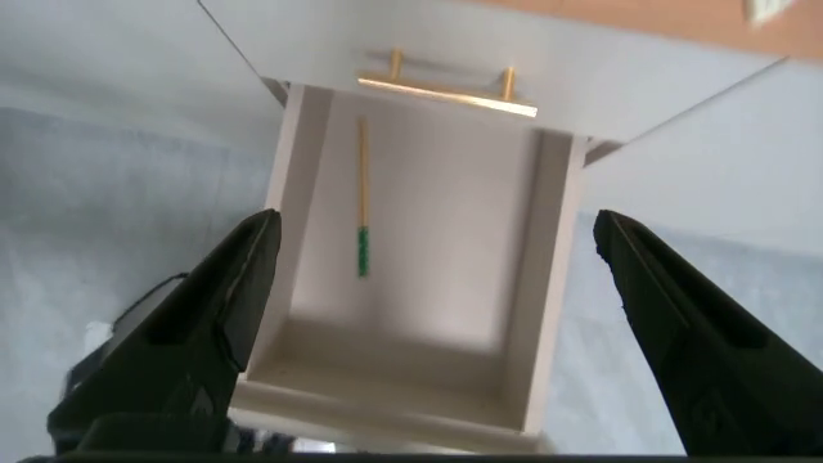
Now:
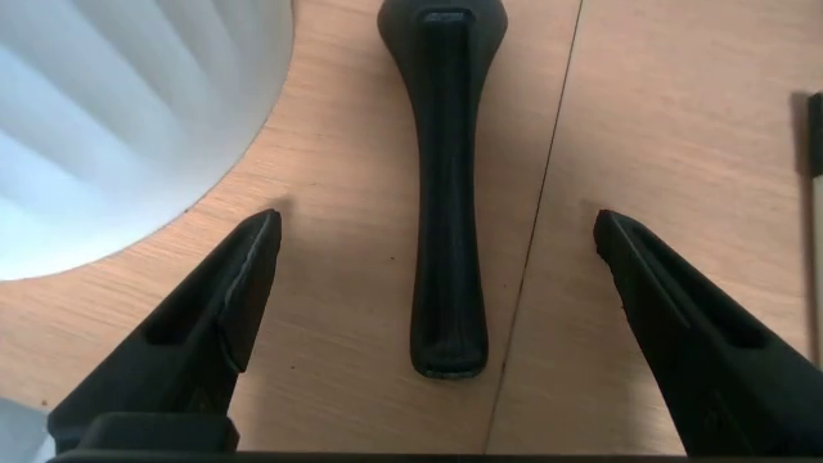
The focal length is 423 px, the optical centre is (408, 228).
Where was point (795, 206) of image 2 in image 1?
out of view
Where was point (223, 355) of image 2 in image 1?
on the gripper
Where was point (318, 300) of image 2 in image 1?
out of view
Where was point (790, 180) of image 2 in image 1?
out of view
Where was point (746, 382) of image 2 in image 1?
on the gripper
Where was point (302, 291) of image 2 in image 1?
out of view
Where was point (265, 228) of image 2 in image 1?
on the gripper
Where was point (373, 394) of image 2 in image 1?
out of view
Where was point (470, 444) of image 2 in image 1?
out of view
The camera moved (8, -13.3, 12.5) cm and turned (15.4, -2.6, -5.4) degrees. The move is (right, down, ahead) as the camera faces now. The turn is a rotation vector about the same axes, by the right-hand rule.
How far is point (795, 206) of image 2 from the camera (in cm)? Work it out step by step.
In image 1: out of view, so can't triangulate
Depth ≈ 14.3 cm
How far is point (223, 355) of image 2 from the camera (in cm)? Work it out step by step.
In image 1: it moves with the camera, so can't triangulate
Depth ≈ 8.7 cm
